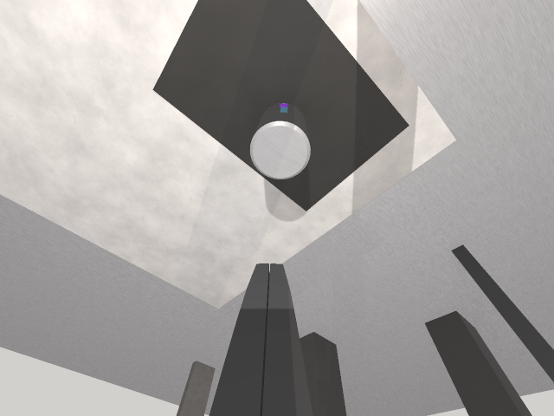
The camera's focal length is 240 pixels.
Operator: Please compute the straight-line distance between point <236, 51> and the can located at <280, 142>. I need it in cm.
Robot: Just about 15.5 cm.
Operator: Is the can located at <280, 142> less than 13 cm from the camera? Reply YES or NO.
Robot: NO.
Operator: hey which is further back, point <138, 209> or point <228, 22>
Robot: point <138, 209>
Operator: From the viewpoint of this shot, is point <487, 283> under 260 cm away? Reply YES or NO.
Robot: YES.
